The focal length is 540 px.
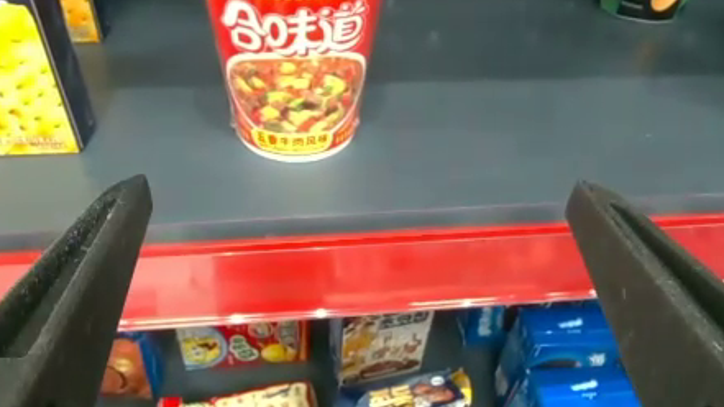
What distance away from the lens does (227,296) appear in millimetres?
241

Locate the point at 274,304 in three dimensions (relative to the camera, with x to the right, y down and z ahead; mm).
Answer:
(-41, 47, 247)

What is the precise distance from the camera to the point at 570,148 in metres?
0.296

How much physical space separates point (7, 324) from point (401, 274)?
18.9cm

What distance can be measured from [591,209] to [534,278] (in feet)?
0.505

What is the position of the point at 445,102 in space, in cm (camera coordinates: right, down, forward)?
(4.9, -6.0, 32.5)

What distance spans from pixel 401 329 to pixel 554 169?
326 mm

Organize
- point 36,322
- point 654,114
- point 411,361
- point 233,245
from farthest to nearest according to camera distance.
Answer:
point 411,361 → point 654,114 → point 233,245 → point 36,322

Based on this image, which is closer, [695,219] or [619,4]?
[695,219]

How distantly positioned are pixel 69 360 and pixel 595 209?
0.105 meters

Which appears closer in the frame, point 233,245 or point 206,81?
point 233,245

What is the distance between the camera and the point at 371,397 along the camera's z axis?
444 millimetres

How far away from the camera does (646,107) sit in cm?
33.4

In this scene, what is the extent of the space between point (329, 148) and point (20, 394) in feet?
0.711

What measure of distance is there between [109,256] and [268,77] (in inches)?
6.15

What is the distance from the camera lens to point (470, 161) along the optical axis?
0.281 m

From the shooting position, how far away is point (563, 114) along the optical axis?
32.2cm

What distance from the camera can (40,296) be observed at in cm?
8.5

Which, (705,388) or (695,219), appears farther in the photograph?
(695,219)

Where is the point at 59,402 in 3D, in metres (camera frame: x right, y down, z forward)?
(-0.046, 0.030, 0.077)

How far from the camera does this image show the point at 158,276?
23.2 centimetres

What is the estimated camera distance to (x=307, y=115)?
0.839 ft

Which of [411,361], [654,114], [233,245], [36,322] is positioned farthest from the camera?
[411,361]
